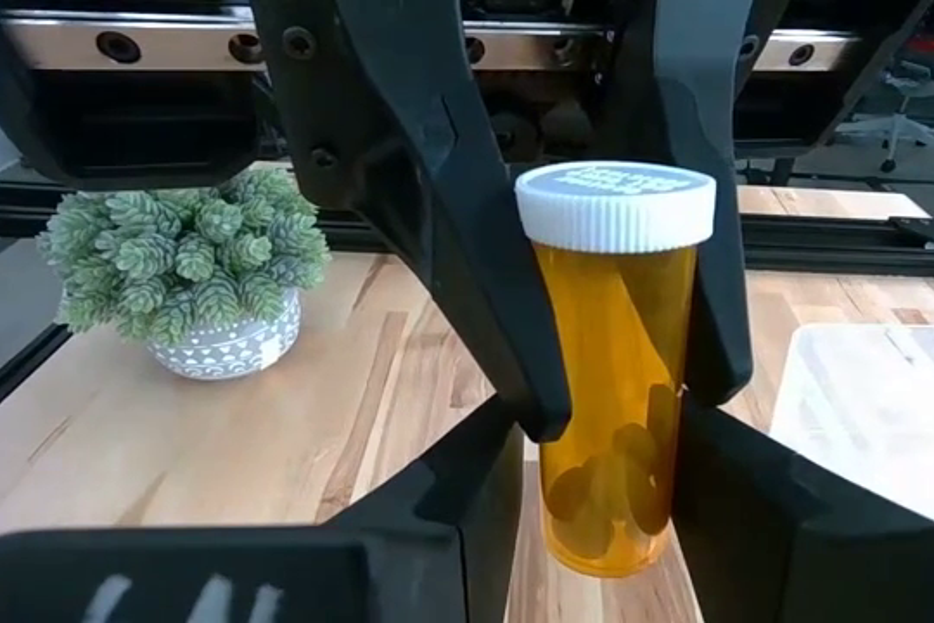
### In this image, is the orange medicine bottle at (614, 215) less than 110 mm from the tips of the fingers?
Yes.

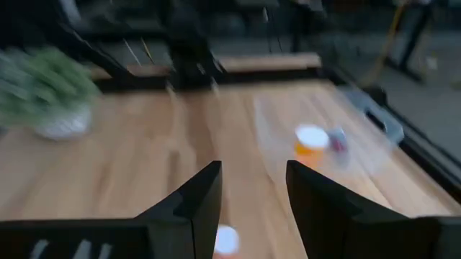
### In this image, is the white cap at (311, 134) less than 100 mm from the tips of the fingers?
No.

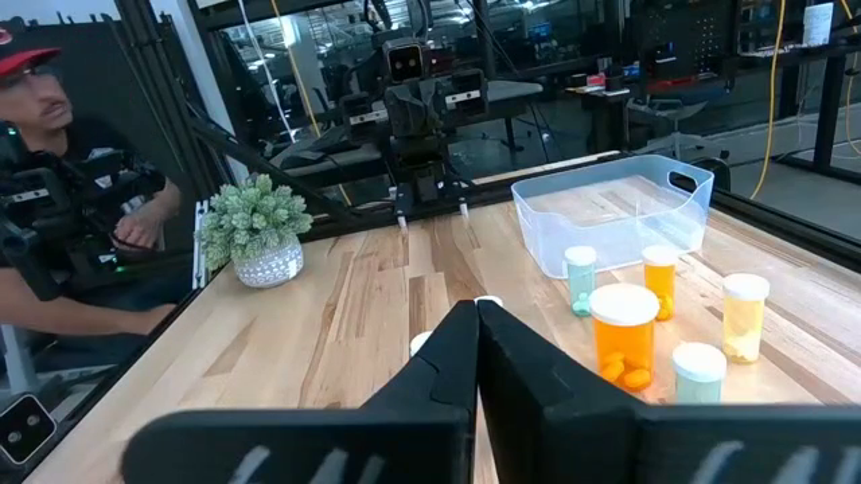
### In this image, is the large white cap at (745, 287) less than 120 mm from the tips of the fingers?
No.

